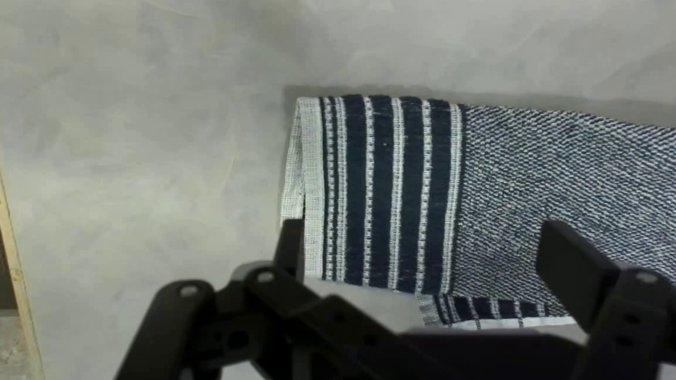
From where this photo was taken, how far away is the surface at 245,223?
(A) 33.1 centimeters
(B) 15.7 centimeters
(A)
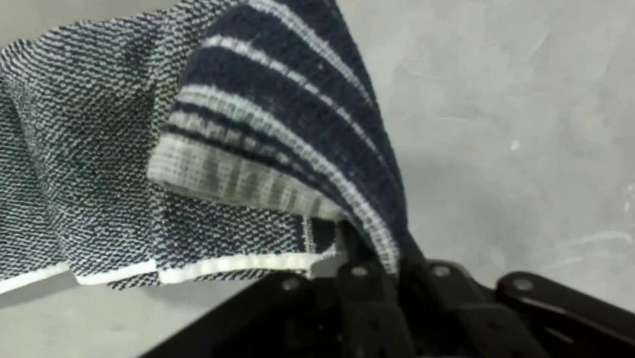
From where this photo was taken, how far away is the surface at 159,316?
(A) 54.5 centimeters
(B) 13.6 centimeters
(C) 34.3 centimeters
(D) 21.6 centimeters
(C)
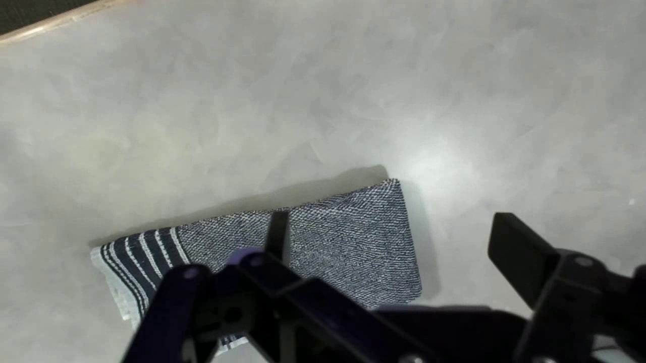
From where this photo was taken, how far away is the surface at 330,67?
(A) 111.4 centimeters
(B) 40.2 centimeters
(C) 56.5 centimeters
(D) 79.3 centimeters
(B)
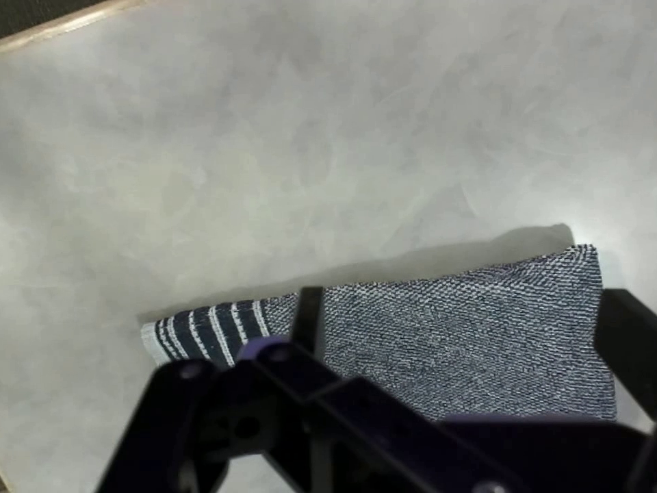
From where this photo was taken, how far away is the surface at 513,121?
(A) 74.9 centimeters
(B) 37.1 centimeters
(B)
